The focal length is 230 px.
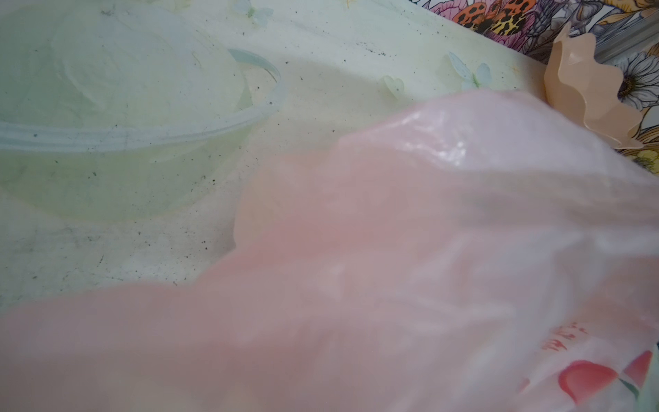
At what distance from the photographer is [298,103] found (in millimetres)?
251

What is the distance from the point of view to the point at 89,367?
138mm

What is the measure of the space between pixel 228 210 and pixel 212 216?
14 millimetres

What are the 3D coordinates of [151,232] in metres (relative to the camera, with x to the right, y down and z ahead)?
(-0.135, 0.019, 0.173)

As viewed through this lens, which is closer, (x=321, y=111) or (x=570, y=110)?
(x=321, y=111)

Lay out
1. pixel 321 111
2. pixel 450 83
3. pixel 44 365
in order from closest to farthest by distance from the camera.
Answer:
pixel 44 365
pixel 321 111
pixel 450 83

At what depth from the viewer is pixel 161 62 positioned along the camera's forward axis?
20.2 centimetres

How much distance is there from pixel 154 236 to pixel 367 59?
309 millimetres

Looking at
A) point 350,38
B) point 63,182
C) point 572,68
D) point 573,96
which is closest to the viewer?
point 63,182

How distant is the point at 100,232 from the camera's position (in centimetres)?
16.1

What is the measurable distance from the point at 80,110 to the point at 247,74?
138 millimetres

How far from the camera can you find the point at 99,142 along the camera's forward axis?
17.1 cm

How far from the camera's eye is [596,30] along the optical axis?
19.42 inches

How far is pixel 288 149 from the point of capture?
0.768ft

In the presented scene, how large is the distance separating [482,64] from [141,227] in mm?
555

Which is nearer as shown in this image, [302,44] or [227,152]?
[227,152]

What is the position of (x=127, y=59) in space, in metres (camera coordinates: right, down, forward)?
(-0.175, -0.119, 0.191)

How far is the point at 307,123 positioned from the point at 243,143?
7.2 cm

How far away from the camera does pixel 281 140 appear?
23.3cm

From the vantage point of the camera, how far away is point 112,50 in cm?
18.8

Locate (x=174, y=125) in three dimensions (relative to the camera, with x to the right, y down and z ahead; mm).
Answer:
(-135, -65, 195)

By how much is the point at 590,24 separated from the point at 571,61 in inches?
2.41

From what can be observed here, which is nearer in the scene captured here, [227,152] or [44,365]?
[44,365]
